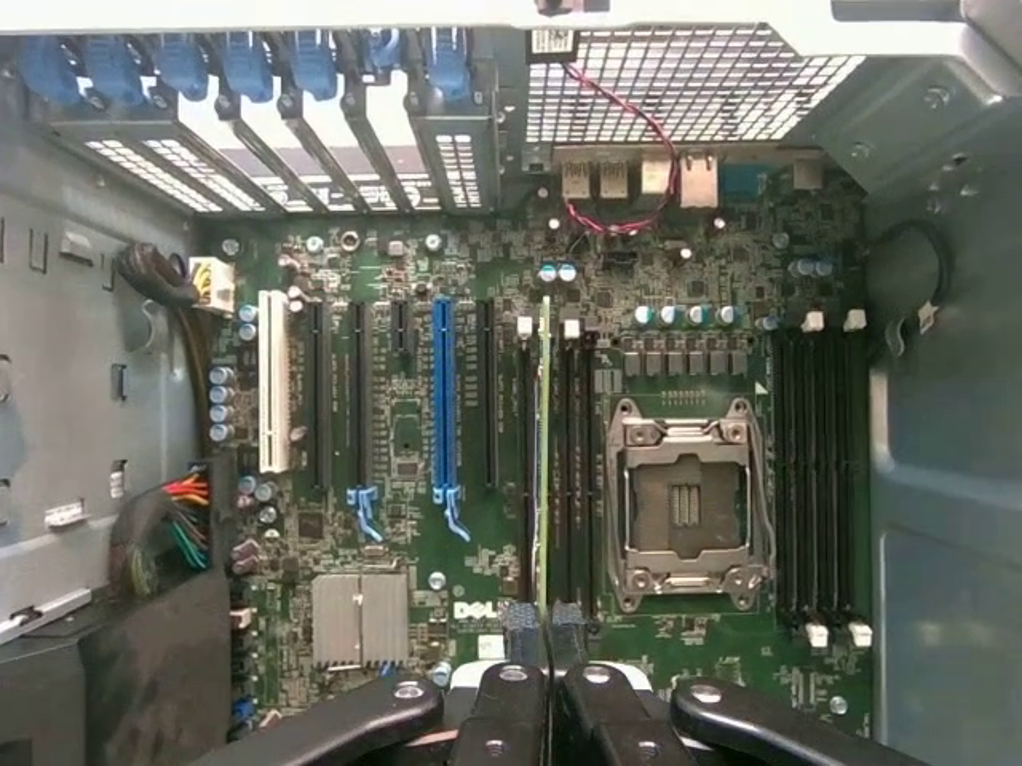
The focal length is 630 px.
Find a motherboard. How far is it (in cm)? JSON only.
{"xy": [481, 414], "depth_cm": 30.5}
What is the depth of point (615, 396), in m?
0.306
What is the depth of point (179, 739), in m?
0.239
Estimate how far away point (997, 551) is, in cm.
22.8
